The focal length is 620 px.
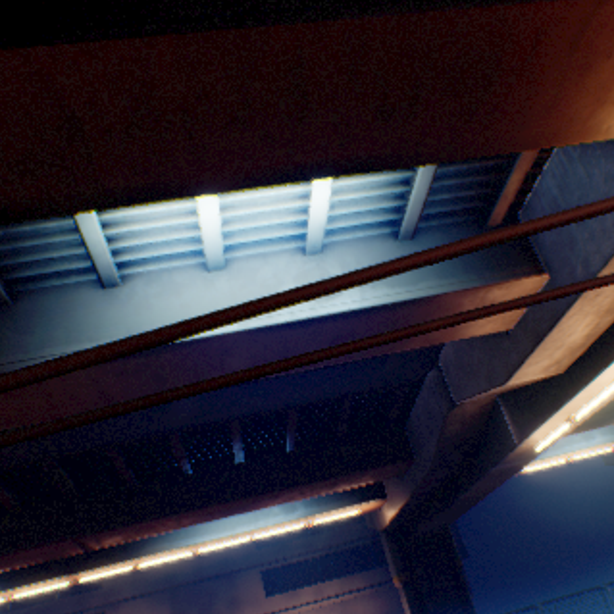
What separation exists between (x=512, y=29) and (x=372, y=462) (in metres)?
16.4

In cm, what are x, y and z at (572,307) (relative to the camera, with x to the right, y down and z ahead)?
(470, 3, 1076)

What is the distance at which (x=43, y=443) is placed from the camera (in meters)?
16.9

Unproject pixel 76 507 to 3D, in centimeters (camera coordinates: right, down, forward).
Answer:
(-733, 642, 1935)

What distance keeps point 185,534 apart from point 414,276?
17.7 metres

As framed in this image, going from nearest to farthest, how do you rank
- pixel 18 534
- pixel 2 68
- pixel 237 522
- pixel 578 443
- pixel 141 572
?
pixel 2 68
pixel 18 534
pixel 237 522
pixel 578 443
pixel 141 572

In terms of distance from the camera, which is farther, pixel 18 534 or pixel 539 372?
pixel 18 534

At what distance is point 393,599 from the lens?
125 feet

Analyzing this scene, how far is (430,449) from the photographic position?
19116 mm

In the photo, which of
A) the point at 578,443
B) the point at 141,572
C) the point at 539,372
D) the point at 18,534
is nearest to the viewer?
the point at 539,372

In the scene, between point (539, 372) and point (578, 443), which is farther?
point (578, 443)

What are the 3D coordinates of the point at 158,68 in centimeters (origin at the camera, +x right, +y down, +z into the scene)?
(-134, -215, 589)

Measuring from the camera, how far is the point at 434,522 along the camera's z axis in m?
25.2

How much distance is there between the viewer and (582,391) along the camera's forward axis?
13337 millimetres

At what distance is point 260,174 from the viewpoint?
7.35 meters

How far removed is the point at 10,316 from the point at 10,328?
215 mm

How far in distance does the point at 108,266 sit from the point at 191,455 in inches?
435

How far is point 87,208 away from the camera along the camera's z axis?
23.5 feet

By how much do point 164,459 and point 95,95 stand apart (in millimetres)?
15444

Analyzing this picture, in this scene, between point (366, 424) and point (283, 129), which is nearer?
point (283, 129)

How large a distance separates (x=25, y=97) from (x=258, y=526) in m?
21.6

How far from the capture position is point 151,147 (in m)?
6.64

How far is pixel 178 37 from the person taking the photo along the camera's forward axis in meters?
5.69
